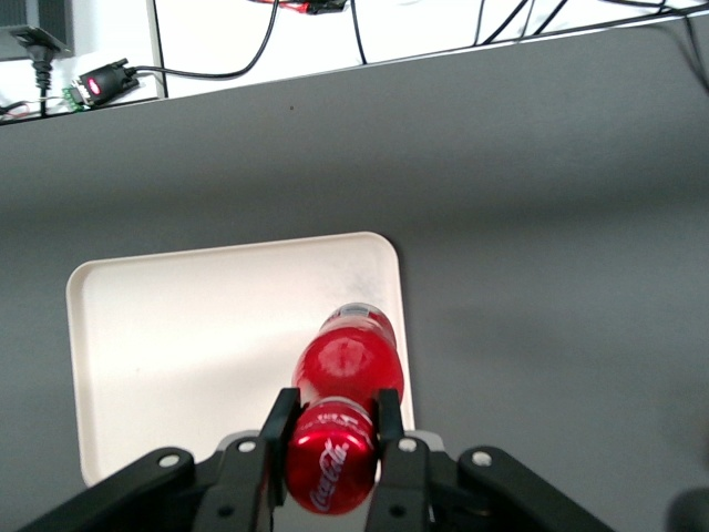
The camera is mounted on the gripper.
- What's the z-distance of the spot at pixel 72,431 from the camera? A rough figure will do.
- ~48 centimetres
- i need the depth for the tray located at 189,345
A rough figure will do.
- ~47 centimetres
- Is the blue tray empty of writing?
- The tray is off-white or cream rather than blue, and no writing is visible on it.
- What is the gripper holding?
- The gripper has a red Coca-Cola bottle between its black fingers.
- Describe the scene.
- A black gripper reaches in from the bottom of the view over a grey surface, where there is a pale tray with rounded corners. A shiny red item with white lettering is between its fingers. Black cables and some electronic connectors lie on a white area along the top.
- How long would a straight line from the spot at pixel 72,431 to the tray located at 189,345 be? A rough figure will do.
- ~17 centimetres
